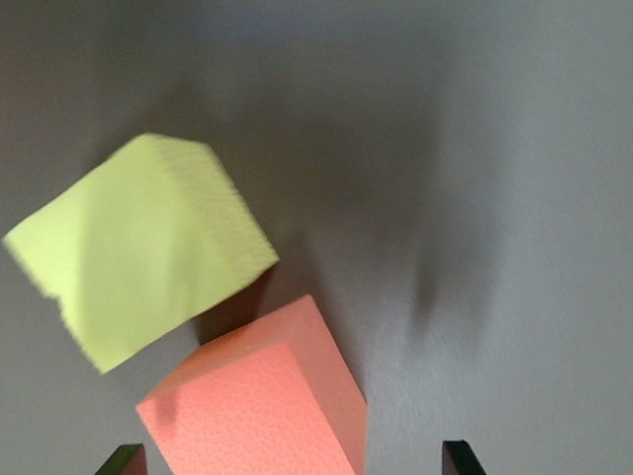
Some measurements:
Prompt: Please identify which of the spot at pixel (201, 369) and the spot at pixel (423, 389) is nearest the camera.
1) the spot at pixel (423, 389)
2) the spot at pixel (201, 369)
Response: 2

Prompt: Are the camera and the spot at pixel (148, 236) separated by more than 400 millimeters?
1) Yes
2) No
Response: 2

Prompt: For my depth test, please say which of the spot at pixel (497, 82) and the spot at pixel (117, 352) is the farther object.
1) the spot at pixel (497, 82)
2) the spot at pixel (117, 352)
Response: 1

Prompt: The spot at pixel (148, 236) and the spot at pixel (423, 389): distance?
1) 133 millimeters
2) 81 millimeters
Response: 1

Prompt: Give an estimate of the distance between the spot at pixel (497, 82) and the spot at pixel (105, 358).
1) 110 millimeters
2) 294 millimeters
3) 67 millimeters
4) 180 millimeters
Response: 4

Prompt: By what amount is the spot at pixel (449, 217) deeper than the spot at pixel (105, 358)?
1) 12 millimeters
2) 7 millimeters
3) 20 millimeters
4) 36 millimeters
Response: 4

Prompt: The spot at pixel (201, 369) to the spot at pixel (449, 217), how far?
1) 115 millimeters
2) 656 millimeters
3) 206 millimeters
4) 367 millimeters
Response: 1

